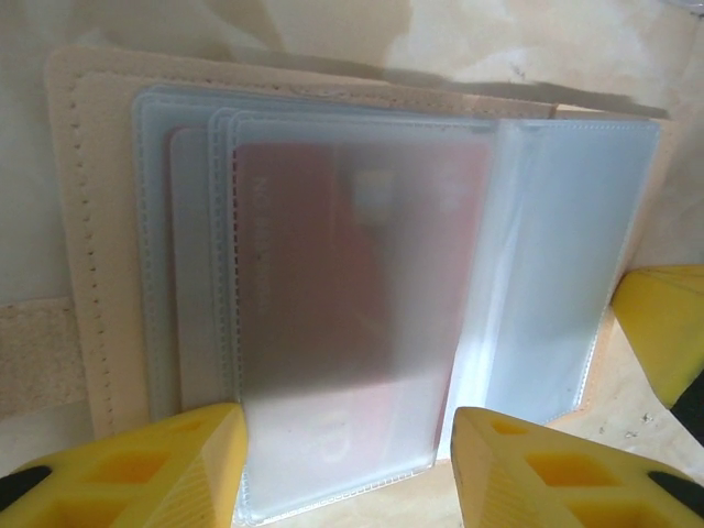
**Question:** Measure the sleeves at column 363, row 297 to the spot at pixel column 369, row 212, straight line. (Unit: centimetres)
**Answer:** 2

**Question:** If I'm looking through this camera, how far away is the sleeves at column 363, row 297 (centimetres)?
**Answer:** 10

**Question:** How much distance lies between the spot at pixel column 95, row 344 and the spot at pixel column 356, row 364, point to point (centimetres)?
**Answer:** 5

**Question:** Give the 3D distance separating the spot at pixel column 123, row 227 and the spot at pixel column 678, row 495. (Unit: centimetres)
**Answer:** 10

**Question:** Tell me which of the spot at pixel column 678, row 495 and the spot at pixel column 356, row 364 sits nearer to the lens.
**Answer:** spot at pixel column 678, row 495

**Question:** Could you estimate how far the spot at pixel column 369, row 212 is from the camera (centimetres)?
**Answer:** 9

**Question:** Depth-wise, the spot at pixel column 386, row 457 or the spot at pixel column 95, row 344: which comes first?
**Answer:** spot at pixel column 95, row 344

